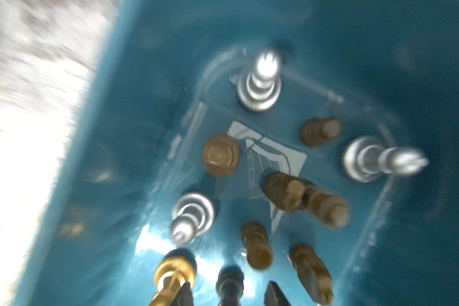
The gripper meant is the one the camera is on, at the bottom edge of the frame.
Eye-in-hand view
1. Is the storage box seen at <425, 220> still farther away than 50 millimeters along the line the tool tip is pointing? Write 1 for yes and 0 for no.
0
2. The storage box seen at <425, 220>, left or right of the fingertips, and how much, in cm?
The off-center distance of the storage box seen at <425, 220> from the gripper centerline is 10.7 centimeters right.
